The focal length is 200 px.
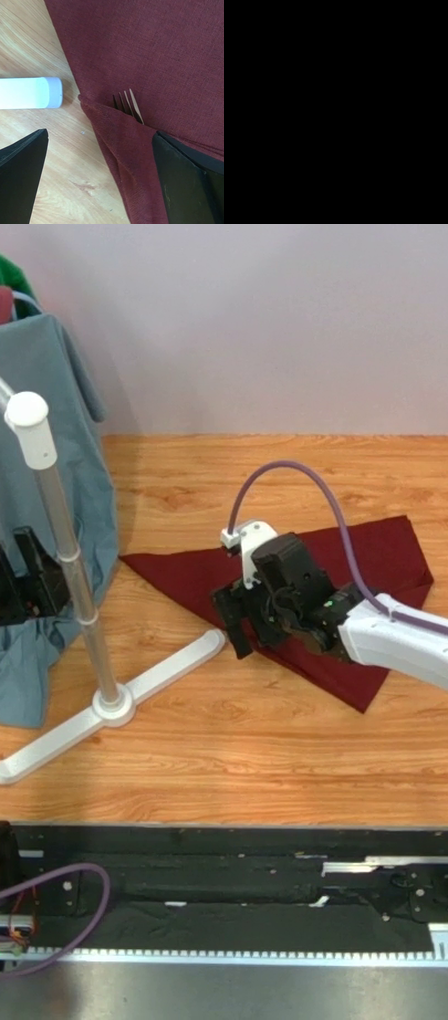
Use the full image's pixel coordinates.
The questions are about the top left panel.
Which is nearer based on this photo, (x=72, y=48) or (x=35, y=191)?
(x=35, y=191)

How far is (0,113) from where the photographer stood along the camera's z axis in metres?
0.204

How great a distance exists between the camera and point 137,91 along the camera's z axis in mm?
206

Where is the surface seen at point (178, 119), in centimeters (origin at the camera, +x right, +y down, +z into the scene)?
(6.8, 0.7, 21.0)

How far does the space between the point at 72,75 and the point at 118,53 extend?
50 mm

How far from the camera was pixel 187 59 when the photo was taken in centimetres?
20.5

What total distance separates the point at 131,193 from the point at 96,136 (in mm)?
69

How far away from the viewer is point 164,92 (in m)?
0.207

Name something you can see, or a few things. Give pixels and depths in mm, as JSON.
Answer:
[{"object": "fork", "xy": [128, 103], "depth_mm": 206}]

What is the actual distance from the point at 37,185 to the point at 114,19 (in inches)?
6.49

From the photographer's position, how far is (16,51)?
0.199 m

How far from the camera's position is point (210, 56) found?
8.10 inches

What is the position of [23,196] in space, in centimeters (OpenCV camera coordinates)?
(-4.7, 4.4, 10.2)

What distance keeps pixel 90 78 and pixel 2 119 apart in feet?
0.337

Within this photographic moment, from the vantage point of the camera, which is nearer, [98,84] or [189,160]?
[189,160]

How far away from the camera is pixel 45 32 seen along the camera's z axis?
7.81 inches

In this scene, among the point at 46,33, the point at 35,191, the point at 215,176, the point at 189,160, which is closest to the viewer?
the point at 215,176

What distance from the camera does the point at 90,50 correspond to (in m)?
0.199
